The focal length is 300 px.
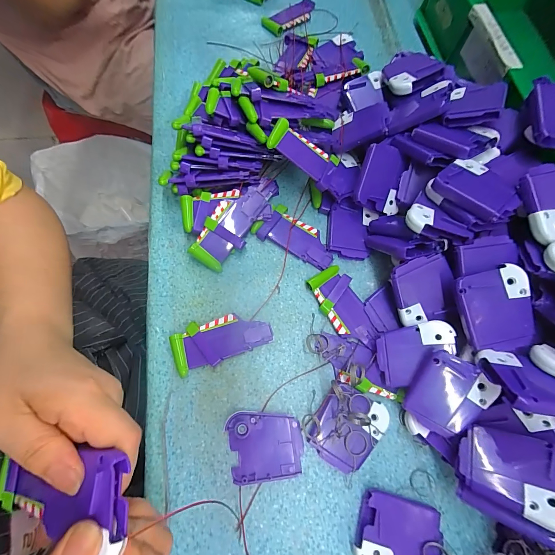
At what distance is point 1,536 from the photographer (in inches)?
7.87

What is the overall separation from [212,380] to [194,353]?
3.0cm

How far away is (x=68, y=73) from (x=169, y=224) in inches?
21.22

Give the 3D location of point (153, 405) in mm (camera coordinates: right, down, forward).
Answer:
(-109, 112, 262)

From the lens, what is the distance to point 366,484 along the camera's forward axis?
0.812 feet

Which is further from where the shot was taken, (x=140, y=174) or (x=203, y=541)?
(x=140, y=174)

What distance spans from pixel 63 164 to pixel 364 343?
34.36 inches

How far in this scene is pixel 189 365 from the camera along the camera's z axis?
0.267 m

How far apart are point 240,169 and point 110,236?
1.787 ft

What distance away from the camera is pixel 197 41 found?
16.71 inches

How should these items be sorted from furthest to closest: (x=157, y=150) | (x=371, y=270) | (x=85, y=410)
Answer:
(x=157, y=150), (x=371, y=270), (x=85, y=410)

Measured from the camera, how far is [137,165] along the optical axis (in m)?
0.883

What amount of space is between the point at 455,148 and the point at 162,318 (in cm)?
30.5

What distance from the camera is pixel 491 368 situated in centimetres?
22.2

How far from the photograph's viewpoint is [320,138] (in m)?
0.327

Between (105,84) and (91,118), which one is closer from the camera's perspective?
(105,84)

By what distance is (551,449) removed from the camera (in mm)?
210

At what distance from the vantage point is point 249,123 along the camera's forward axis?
307 mm

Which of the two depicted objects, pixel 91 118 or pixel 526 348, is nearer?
pixel 526 348

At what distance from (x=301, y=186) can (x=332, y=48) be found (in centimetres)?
22.0

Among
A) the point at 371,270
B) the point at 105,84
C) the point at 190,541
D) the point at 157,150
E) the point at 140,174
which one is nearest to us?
the point at 190,541

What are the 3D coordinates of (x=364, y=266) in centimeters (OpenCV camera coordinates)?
(8.9, -1.1, 31.6)

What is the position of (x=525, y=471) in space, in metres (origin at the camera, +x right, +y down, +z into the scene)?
(0.167, 0.131, 0.207)
